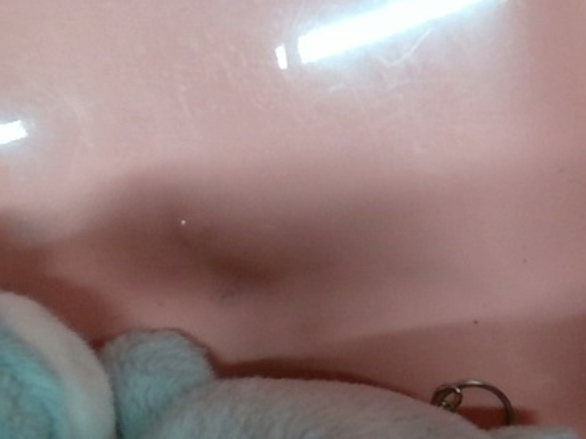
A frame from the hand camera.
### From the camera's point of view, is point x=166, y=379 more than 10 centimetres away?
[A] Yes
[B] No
A

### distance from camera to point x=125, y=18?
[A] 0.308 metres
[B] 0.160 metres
B

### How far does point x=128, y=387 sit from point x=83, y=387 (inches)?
0.7 inches.

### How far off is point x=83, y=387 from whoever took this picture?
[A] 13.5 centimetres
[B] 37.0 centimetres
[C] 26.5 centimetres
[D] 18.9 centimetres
A

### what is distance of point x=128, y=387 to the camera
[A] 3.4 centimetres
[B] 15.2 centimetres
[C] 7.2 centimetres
B

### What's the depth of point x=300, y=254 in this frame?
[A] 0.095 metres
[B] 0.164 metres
B

